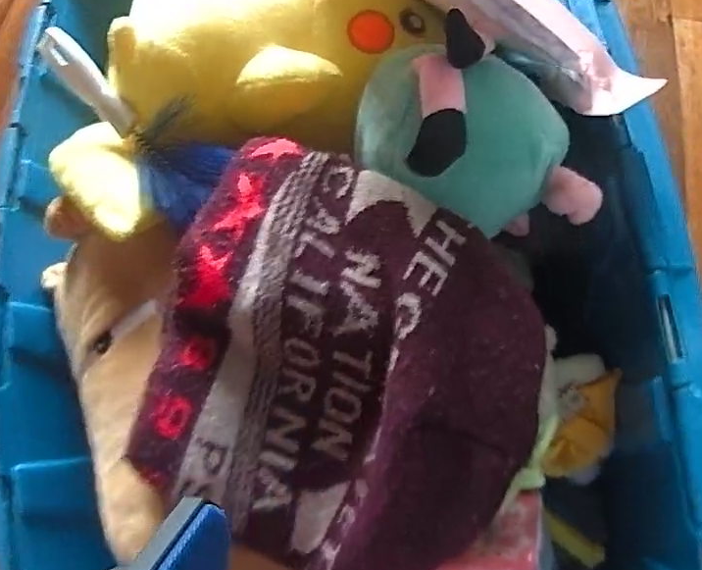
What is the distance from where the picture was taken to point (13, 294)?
0.36 meters

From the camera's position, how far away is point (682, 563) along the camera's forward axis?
0.758 ft

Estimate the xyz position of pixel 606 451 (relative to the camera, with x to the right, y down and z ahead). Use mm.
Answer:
(140, 92, 304)

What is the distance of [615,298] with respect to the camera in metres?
0.29

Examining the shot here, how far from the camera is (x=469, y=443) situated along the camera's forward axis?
0.751ft

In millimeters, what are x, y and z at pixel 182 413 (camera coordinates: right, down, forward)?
(-76, 55, 258)

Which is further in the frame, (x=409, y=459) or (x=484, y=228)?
(x=484, y=228)

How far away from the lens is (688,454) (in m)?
0.23

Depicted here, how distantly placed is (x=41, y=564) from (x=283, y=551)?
0.18m

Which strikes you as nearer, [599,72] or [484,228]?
[599,72]

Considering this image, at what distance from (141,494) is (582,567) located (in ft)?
0.85

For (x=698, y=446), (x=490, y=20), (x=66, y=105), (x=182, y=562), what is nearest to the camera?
(x=182, y=562)

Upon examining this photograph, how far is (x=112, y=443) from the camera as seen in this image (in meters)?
0.30

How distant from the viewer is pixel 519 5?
0.767 feet

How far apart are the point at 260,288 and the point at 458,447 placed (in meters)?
0.10

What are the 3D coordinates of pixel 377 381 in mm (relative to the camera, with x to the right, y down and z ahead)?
(11, 40, 252)

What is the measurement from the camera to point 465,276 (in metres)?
0.24

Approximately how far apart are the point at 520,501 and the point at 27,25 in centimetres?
107.6

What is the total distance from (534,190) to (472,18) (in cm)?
8.6

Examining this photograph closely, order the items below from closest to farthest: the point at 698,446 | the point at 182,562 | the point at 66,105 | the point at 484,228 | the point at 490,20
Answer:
the point at 182,562
the point at 698,446
the point at 490,20
the point at 484,228
the point at 66,105

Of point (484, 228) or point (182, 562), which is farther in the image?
point (484, 228)

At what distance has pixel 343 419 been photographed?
0.847ft

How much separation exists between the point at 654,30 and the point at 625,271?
19.62 inches
